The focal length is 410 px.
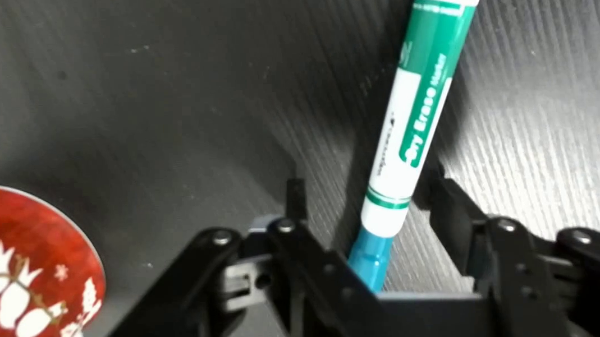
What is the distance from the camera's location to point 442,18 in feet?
0.41

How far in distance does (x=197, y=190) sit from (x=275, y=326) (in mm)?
79

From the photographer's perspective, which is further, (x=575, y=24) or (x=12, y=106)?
(x=12, y=106)

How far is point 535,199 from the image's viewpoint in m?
0.17

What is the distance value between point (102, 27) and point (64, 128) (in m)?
0.04

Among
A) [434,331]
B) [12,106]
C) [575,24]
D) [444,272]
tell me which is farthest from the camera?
[444,272]

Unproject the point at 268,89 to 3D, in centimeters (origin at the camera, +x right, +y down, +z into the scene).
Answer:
(-1.2, -2.9, 15.1)

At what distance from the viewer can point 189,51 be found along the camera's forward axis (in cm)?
14.6

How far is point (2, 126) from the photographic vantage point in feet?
0.53

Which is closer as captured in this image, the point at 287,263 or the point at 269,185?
the point at 287,263

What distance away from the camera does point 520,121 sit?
0.15m

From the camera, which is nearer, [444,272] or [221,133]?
[221,133]

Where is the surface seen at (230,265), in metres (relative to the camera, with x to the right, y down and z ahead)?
(-0.018, 0.026, 0.109)

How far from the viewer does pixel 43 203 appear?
173 mm

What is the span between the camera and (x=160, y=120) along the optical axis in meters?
0.16

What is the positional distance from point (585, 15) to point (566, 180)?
0.201ft

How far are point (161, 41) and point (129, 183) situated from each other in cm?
6.1

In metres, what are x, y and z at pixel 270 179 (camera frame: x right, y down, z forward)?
(-0.012, 0.004, 0.166)

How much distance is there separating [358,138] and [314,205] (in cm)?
3.4

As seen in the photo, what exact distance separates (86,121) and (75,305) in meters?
0.08

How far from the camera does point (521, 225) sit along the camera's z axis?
12.7cm

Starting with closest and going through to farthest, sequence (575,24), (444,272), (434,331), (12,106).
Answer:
(434,331), (575,24), (12,106), (444,272)

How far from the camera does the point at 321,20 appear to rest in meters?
0.14
